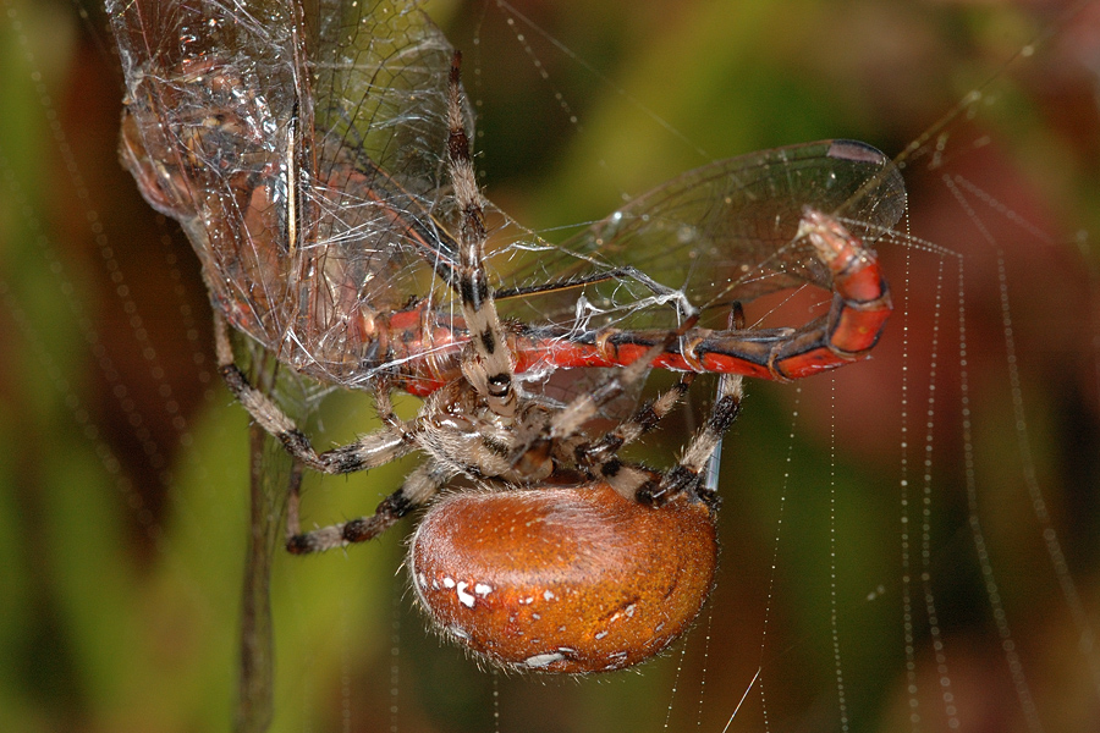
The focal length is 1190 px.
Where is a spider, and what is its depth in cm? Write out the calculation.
Position in the image: (533, 483)
Edge pixels: (215, 317), (685, 629)
Apparent size = √((685 - 215)² + (629 - 317)²) = 564 px
Physical size ≈ 2.3 cm
Depth = focal length · physical size / apparent size = 1190 · 2.3 / 564 = 4.9 cm
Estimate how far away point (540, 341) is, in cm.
5.0
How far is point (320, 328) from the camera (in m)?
0.050
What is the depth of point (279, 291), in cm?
5.0
